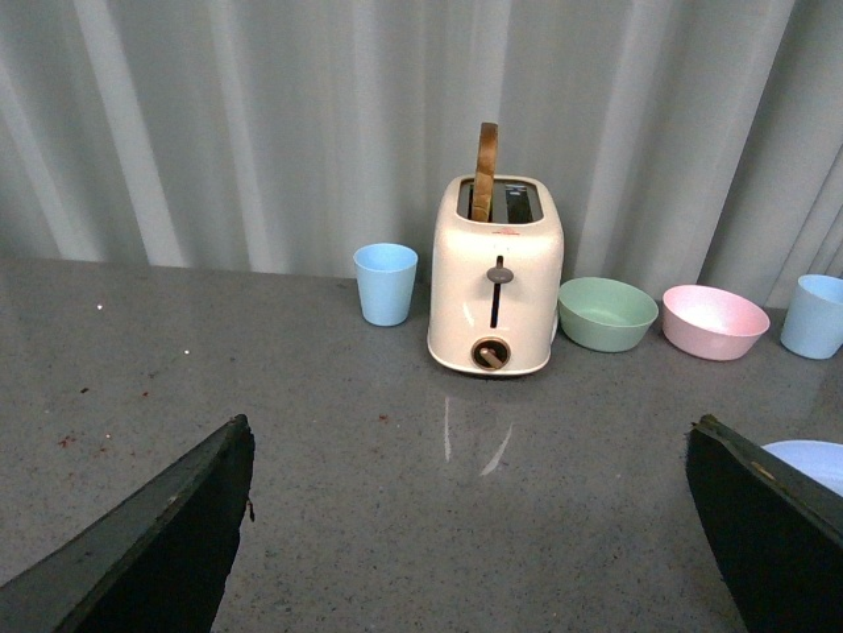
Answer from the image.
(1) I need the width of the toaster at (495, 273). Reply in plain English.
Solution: The toaster at (495, 273) is roughly 126 mm across.
